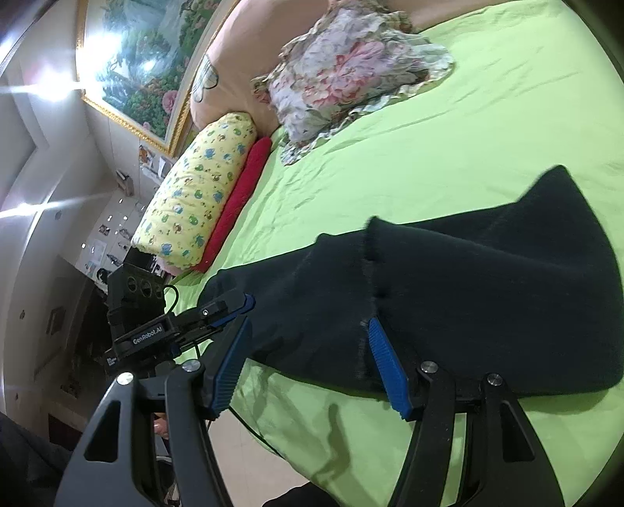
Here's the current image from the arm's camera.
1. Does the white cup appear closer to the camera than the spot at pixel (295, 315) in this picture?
not in frame
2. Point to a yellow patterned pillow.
(199, 195)
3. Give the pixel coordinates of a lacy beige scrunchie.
not in the image
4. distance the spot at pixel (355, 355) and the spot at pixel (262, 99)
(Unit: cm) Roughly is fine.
71
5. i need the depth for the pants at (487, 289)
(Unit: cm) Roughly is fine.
11
